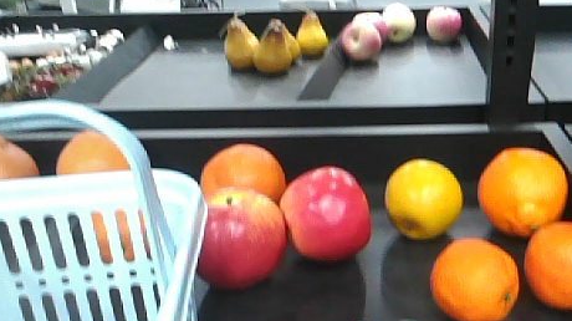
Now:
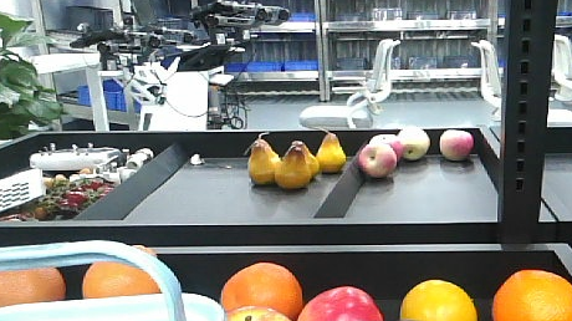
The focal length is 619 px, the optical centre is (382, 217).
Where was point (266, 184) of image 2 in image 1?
[245, 68]
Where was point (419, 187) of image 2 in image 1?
[405, 70]
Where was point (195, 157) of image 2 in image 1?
[168, 39]
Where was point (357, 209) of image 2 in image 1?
[340, 93]
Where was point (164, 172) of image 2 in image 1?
[136, 56]
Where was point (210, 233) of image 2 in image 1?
[187, 117]
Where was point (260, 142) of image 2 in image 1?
[236, 22]
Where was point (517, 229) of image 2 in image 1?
[506, 110]
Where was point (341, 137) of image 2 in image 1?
[322, 17]
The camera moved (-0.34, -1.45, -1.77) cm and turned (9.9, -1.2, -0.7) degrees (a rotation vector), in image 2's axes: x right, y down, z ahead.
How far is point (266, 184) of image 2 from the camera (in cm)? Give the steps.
Match in image 1: (245, 68)
Lens distortion: small
Without the rotation = (245, 68) rotated by (-9.9, 1.2, 0.7) degrees = (263, 177)
Disparity in y = 177 - 184 = -7 px, too small to triangulate
Estimated depth: about 133.8 cm
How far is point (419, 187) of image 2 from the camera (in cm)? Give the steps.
Match in image 1: (405, 70)
Lens distortion: small
Without the rotation = (405, 70) rotated by (-9.9, 1.2, 0.7) degrees = (418, 180)
Disparity in y = 180 - 187 = -7 px, too small to triangulate
Estimated depth: about 130.2 cm
